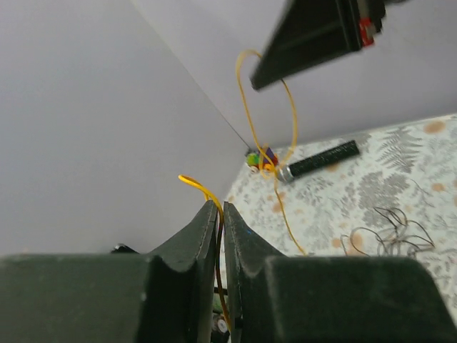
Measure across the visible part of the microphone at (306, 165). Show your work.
Physical span: about 22.4 cm
Opposite edges: (277, 178), (356, 146)
Span in the image = sqrt((356 - 277)^2 + (178 - 146)^2) = 85 px
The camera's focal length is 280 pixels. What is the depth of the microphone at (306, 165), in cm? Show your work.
Distance = focal length * physical span / span in the image = 280 * 22.4 / 85 = 73.8 cm
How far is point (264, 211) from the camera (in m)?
0.805
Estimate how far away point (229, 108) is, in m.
0.982
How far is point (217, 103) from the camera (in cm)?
99.1
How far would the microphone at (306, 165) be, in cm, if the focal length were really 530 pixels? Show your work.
Distance = focal length * physical span / span in the image = 530 * 22.4 / 85 = 139.7 cm
